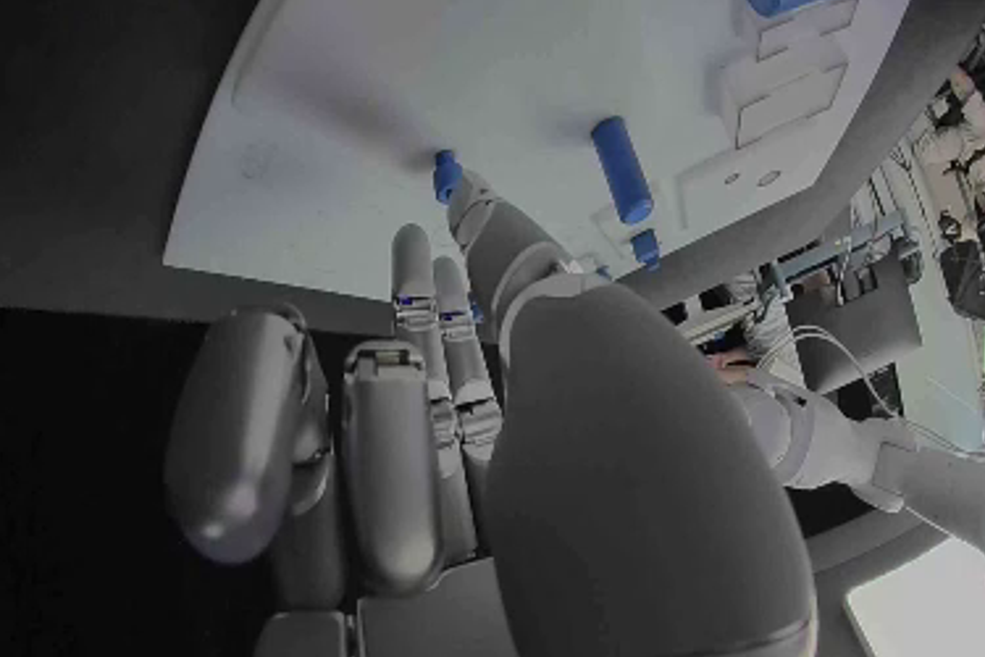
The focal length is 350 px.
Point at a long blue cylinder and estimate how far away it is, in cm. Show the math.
Location: (626, 182)
Endpoints: (605, 119), (639, 221)
Size in the image = √((639 − 605)² + (221 − 119)²) = 108 px
Physical size ≈ 4.2 cm
Depth = focal length × physical size ÷ size in the image = 350 × 4.2 ÷ 108 = 13.6 cm
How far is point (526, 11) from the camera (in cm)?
9.8
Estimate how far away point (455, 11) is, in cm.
9.0
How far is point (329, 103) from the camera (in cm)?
10.0
